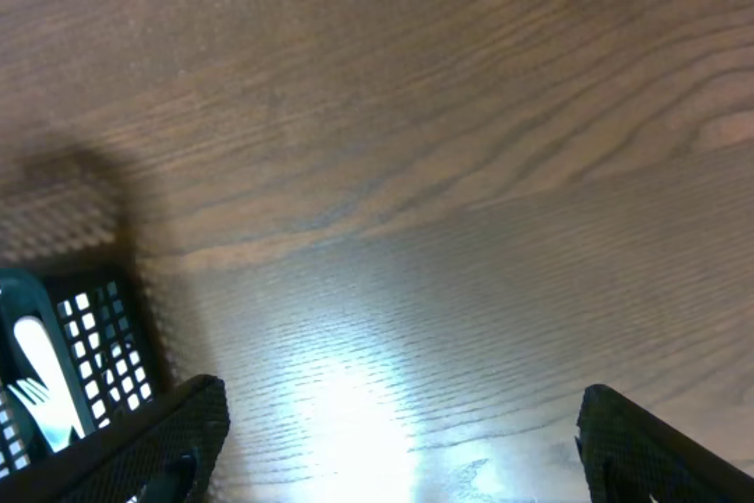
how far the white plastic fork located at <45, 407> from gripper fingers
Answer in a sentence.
The gap from the gripper tips to the white plastic fork located at <45, 407> is around 0.353 metres.
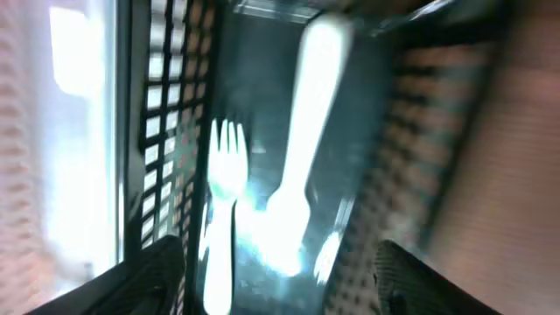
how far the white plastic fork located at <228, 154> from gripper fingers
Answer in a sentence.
The gap from the gripper tips to the white plastic fork located at <228, 154> is around 0.110 metres.
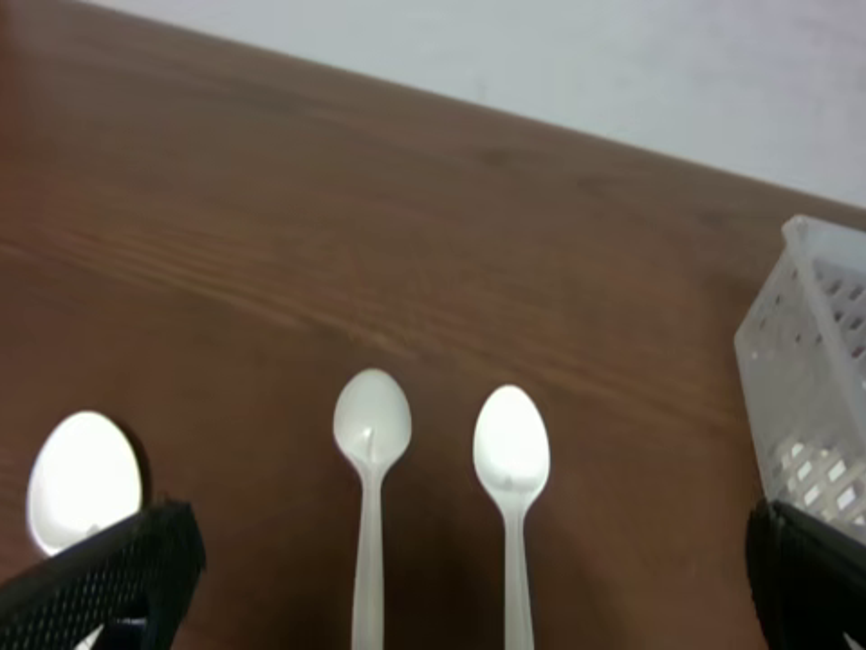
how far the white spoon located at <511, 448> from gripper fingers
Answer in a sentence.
The gap from the gripper tips to the white spoon located at <511, 448> is around 0.187 metres.
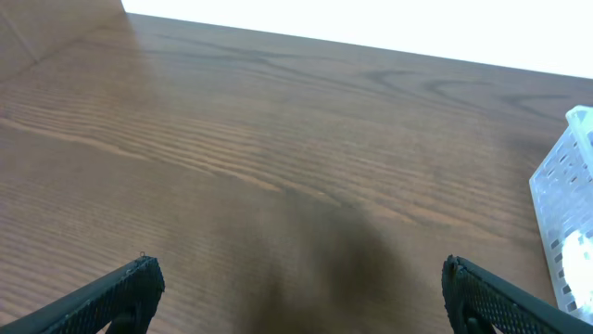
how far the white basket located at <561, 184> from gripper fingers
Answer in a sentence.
The gap from the gripper tips to the white basket located at <561, 184> is around 0.303 metres.
